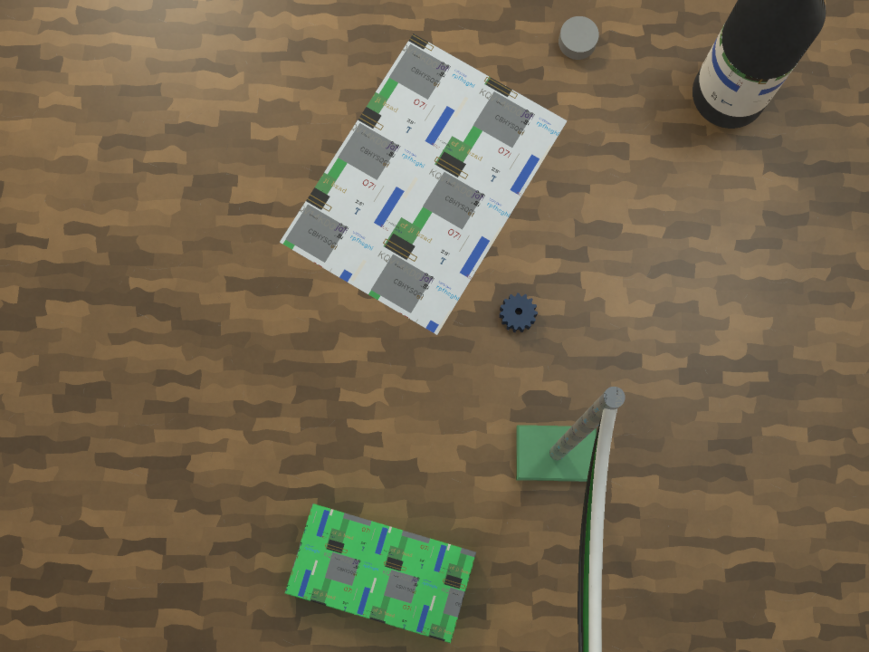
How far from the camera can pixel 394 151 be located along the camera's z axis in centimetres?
156.9

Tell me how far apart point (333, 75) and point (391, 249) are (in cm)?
22.1

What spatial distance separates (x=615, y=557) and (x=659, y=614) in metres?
0.077

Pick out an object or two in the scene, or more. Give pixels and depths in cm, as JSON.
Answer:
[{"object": "box", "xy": [381, 572], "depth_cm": 143.8}]

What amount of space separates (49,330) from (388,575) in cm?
47.3

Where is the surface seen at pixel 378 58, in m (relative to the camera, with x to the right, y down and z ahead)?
(-0.066, -0.315, 1.591)

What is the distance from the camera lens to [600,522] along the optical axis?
1.141 meters

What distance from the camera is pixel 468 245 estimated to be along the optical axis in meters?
1.549

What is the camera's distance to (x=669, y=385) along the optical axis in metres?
1.521

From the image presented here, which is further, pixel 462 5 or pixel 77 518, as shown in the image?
pixel 462 5

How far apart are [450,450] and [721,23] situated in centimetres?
60.3

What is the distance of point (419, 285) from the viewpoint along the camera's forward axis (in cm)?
153.9

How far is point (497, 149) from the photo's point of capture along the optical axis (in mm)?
1571

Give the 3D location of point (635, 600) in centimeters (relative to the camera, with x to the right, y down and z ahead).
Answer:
(21.9, 30.0, 147.5)

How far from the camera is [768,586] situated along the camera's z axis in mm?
1480

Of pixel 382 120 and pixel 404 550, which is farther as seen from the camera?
pixel 382 120

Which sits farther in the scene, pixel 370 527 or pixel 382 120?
pixel 382 120

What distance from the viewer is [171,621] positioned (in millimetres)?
1463
